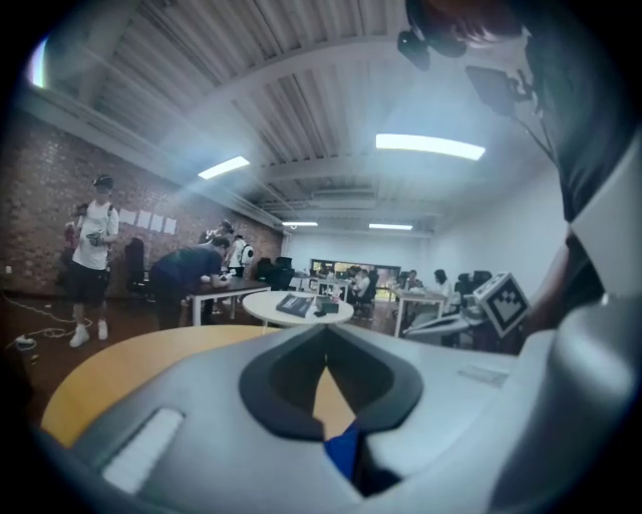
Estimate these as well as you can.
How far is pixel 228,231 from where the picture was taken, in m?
1.996 meters
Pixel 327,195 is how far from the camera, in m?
3.231 meters
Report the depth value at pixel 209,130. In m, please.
1.628 meters
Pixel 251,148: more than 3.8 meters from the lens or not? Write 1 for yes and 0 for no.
0
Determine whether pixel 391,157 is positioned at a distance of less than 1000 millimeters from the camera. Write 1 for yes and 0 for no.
0
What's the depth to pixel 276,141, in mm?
2020 millimeters
